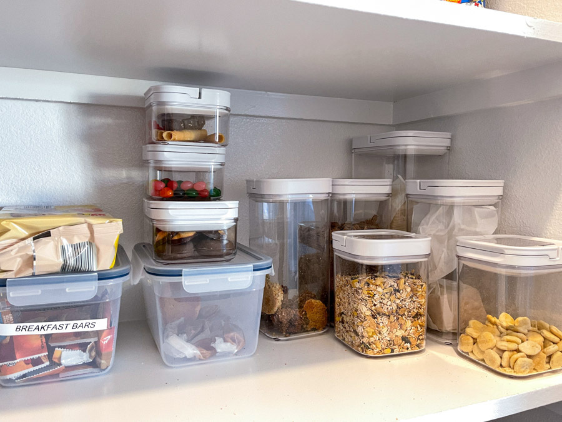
> How long is the container of granola at (292, 252) from one end to the other? A rough figure will do.
18 centimetres.
> gripper aperture needed for the container of cookie at (203, 306)? A rough figure will do.
12 centimetres.
> Tell which of the white container lid at (454, 187) and the plastic food container at (443, 230) is physically bigger.
The plastic food container.
